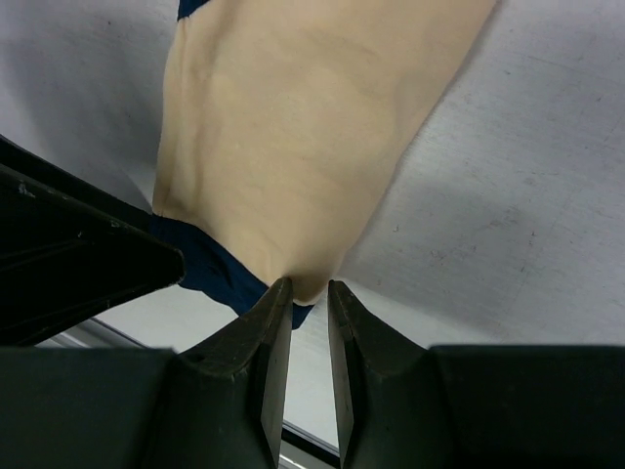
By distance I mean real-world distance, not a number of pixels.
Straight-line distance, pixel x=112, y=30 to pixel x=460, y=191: 14.4 centimetres.
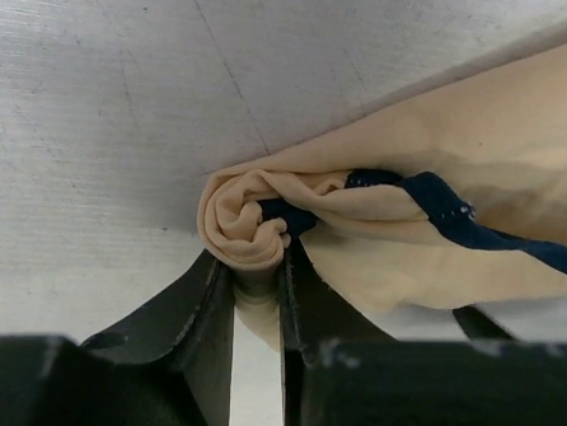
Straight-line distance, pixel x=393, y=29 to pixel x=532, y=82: 3.8 centimetres.
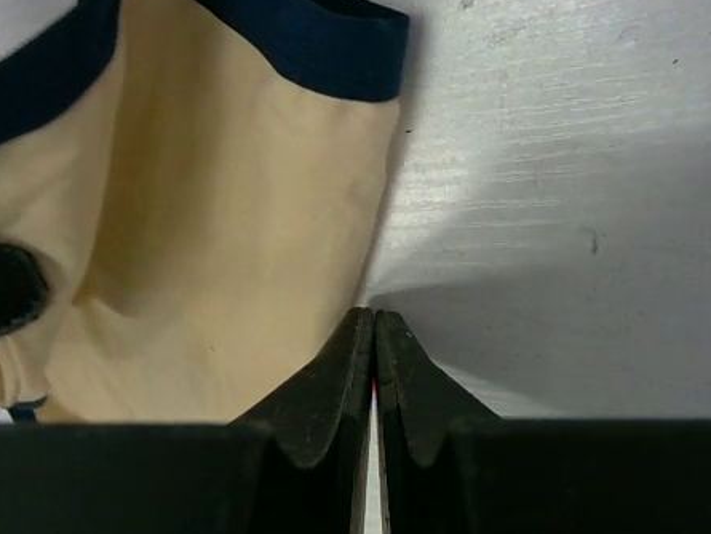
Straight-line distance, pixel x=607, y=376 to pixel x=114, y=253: 13.1 centimetres.
